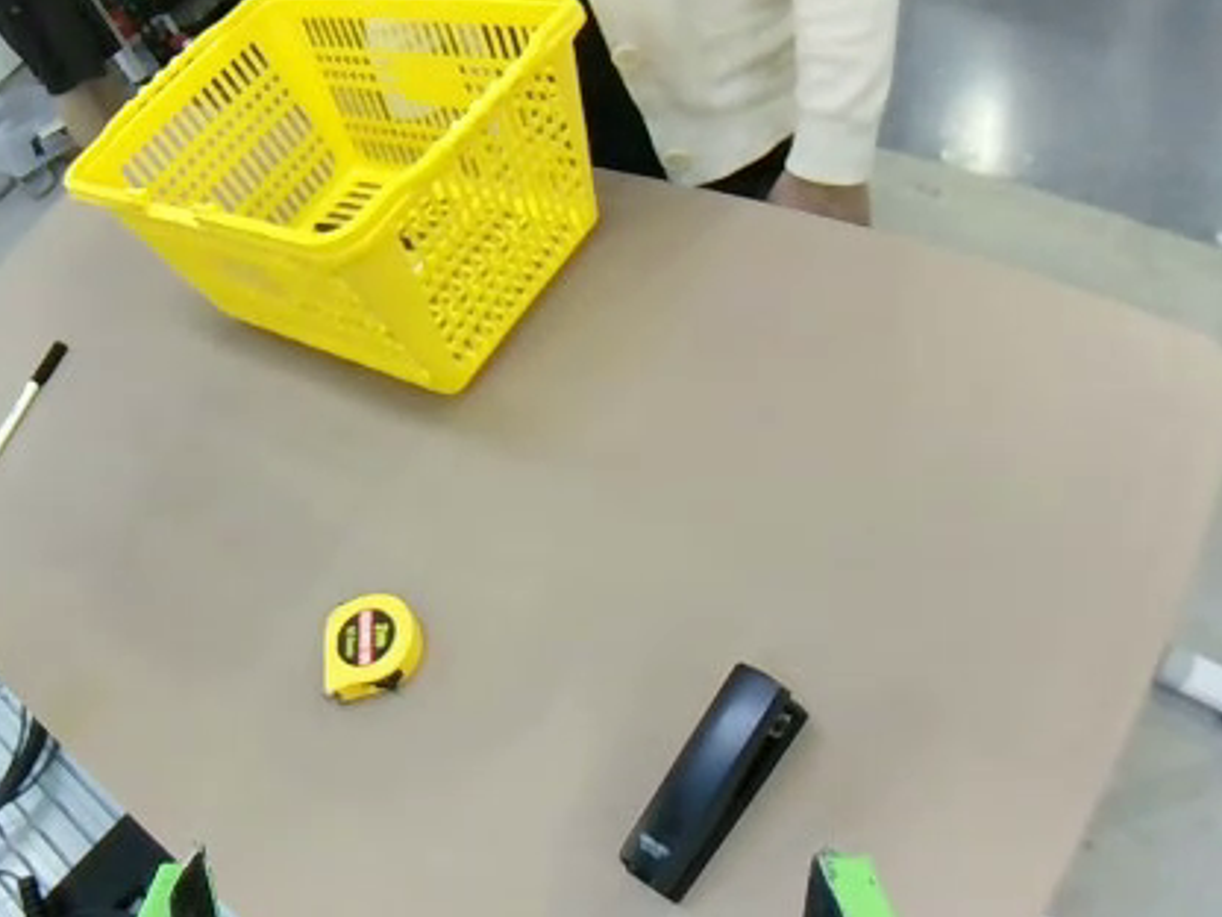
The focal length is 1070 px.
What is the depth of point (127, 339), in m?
0.925
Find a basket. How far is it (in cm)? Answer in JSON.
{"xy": [445, 260], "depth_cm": 63.9}
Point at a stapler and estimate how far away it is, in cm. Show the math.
Pixel: (712, 777)
Endpoints: (643, 884), (777, 684)
Apparent span = √((777 - 643)² + (884 - 684)²) = 241 px
Real span ≈ 11.4 cm
Depth = focal length · real span / apparent span = 1070 · 11.4 / 241 = 50.6 cm
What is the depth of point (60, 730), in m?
0.710
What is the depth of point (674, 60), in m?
0.801
